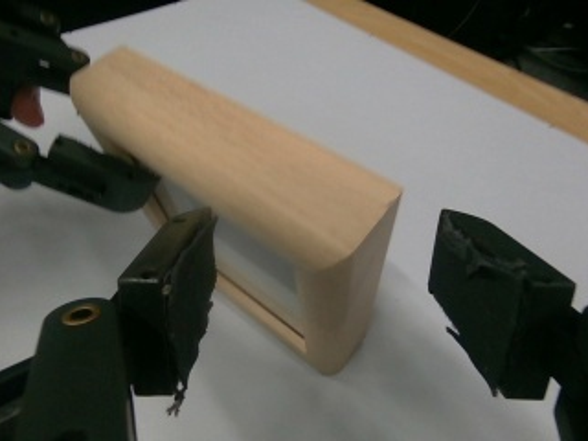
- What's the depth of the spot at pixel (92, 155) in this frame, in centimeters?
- 14.5 cm
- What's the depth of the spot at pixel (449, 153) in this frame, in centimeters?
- 30.1 cm
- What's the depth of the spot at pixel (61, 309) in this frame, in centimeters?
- 6.6 cm
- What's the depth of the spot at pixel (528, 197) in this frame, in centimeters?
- 27.3 cm
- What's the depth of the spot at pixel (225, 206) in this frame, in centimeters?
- 11.9 cm
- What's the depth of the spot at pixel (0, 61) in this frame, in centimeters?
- 15.8 cm
